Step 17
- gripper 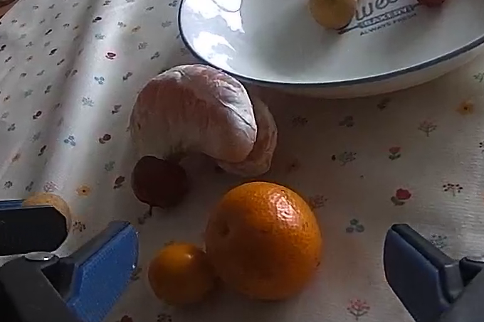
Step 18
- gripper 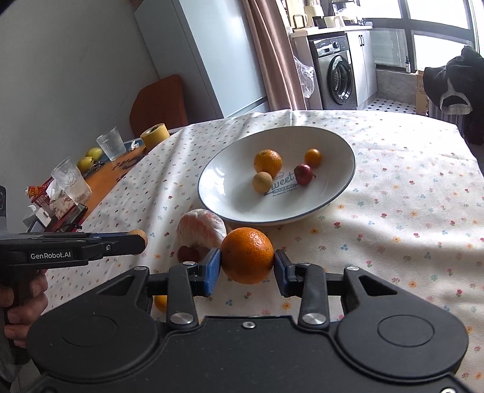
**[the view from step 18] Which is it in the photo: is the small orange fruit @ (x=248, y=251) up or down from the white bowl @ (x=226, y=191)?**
down

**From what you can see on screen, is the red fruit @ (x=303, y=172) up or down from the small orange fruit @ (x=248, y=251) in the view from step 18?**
up

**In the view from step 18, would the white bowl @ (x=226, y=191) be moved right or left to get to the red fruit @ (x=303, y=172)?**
right

